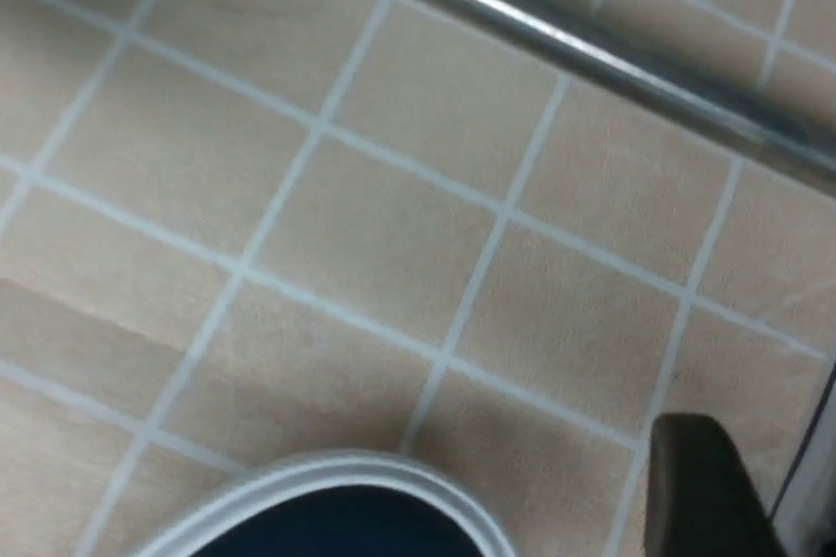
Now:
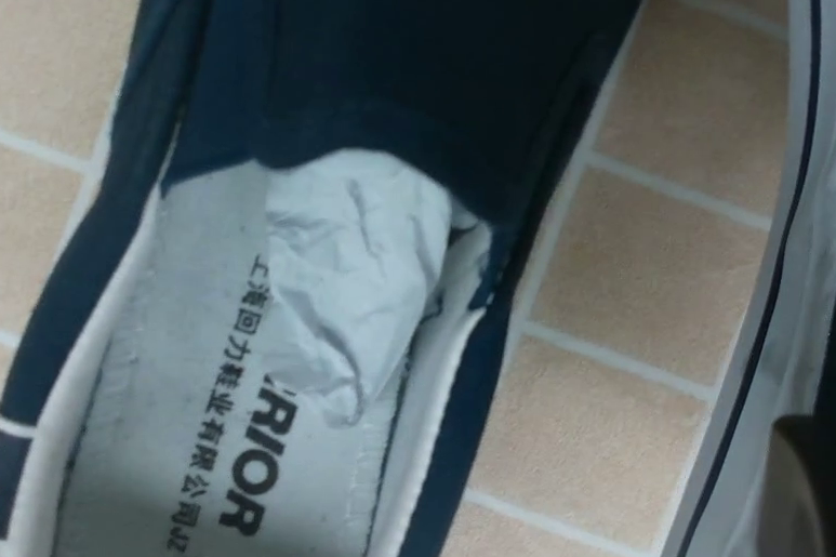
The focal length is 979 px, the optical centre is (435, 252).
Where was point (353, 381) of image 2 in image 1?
out of view
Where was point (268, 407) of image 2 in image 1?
out of view
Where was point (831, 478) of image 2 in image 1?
on the gripper
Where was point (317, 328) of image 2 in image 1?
out of view
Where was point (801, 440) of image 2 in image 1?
on the gripper
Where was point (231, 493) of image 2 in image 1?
out of view
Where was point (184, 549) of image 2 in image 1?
out of view
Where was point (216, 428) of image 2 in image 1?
out of view
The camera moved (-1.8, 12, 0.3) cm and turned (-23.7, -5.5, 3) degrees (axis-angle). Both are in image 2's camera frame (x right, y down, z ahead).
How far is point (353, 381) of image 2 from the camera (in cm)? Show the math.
In image 1: out of view, so can't triangulate
Estimated depth ~ 18.0 cm
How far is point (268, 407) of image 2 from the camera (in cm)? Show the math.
In image 1: out of view, so can't triangulate
Estimated depth ~ 18.4 cm
